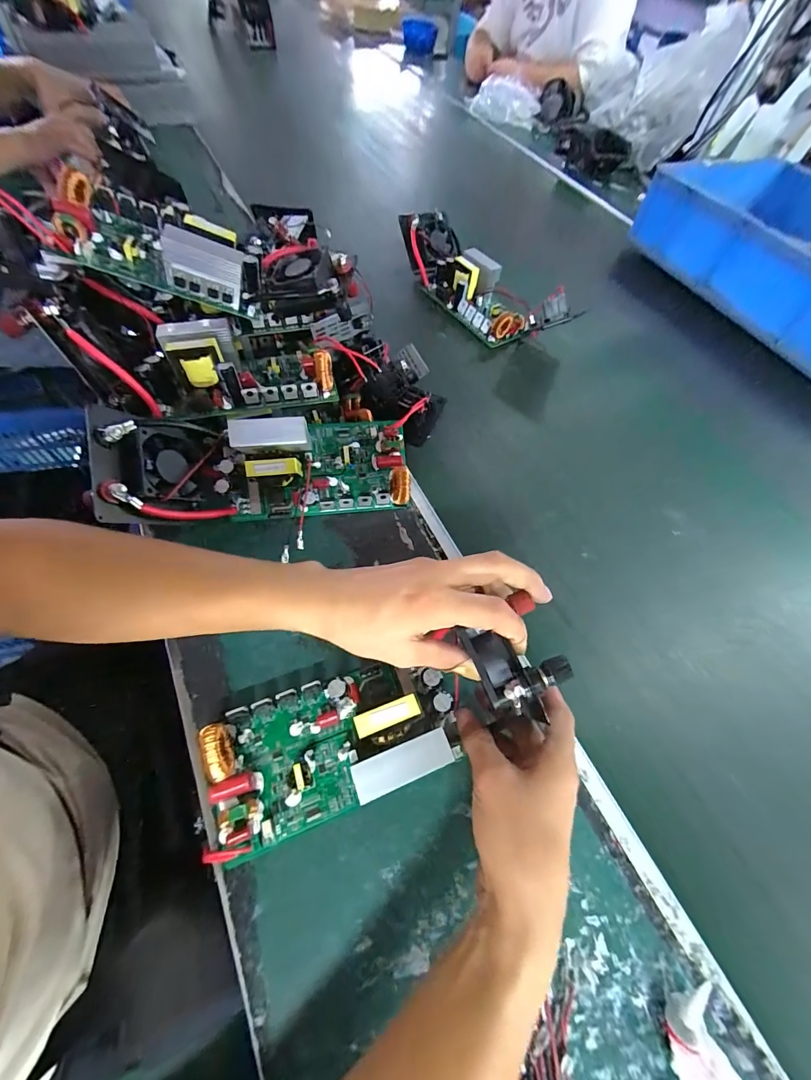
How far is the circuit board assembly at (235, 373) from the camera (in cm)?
43.0
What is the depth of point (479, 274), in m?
0.60
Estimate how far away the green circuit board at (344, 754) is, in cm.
29.8
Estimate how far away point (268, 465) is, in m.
0.35
